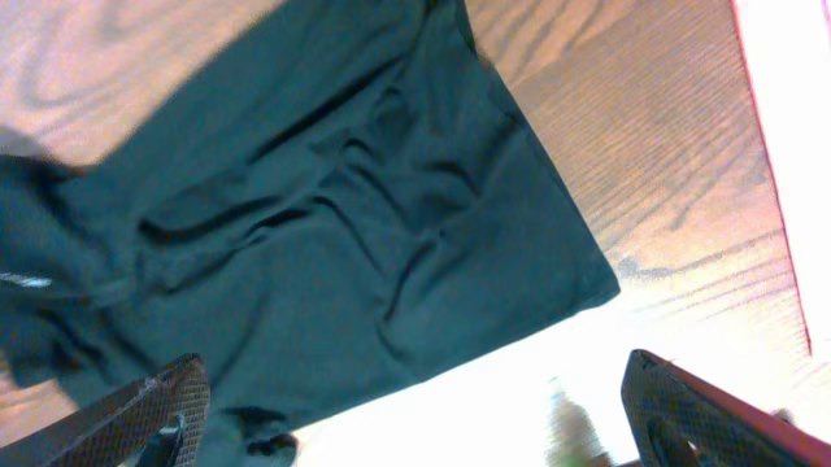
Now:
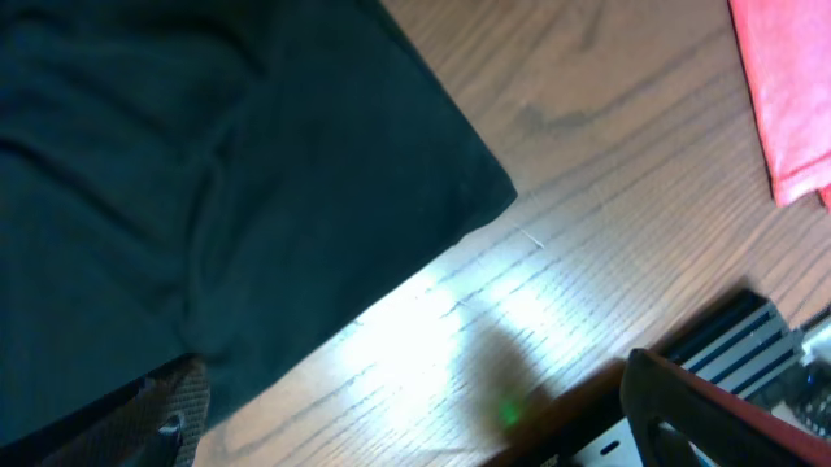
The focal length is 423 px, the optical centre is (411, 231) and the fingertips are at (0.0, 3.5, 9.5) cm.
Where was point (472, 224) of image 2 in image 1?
[586, 304]
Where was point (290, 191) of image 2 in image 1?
[473, 265]
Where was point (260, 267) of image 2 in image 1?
[440, 305]
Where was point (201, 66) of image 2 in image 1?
[443, 186]
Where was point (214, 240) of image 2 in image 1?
[419, 281]
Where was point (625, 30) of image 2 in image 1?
[704, 221]
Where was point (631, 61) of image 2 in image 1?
[706, 241]
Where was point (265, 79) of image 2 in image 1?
[478, 199]
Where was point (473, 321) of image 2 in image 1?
[562, 392]
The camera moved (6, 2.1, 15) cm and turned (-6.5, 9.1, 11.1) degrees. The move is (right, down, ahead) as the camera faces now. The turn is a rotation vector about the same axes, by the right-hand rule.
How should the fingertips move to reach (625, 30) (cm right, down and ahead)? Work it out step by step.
Same point in image 1: (704, 221)
Lens distortion: small
Without the rotation = (704, 221) rotated by (6.5, -9.1, -11.1) degrees = (607, 130)
Disparity in y = 130 - 30 = 100 px
Pixels from centre = 130 - 231 = -101 px
Depth = (focal length * move down - pixels from centre * move ahead) / disparity = (423 * 2.1 - (-101) * 15) / 100 = (888.3 - (-1515)) / 100 = 2403.3 / 100 = 24.0 cm
Right of the camera ~ 12.2 cm
Down from the camera ~ -11.6 cm
From the fingertips = (right, down, depth) - fingertips = (12.2, -11.6, 24.0) - (0.0, 3.5, 9.5) = (12.2, -15.1, 14.5) cm
Between the fingers? no
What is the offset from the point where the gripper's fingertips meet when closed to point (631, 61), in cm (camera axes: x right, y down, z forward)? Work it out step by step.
Same point in image 1: (706, 241)
Lens distortion: small
Without the rotation = (706, 241) rotated by (6.5, -9.1, -11.1) degrees = (611, 148)
Disparity in y = 148 - 61 = 87 px
Pixels from centre = 148 - 231 = -83 px
Depth = (focal length * move down - pixels from centre * move ahead) / disparity = (423 * 2.1 - (-83) * 15) / 87 = (888.3 - (-1245)) / 87 = 2133.3 / 87 = 24.5 cm
Right of the camera ~ 12.9 cm
Down from the camera ~ -10.0 cm
From the fingertips = (right, down, depth) - fingertips = (12.9, -10.0, 24.5) - (0.0, 3.5, 9.5) = (12.9, -13.5, 15.0) cm
Between the fingers? no
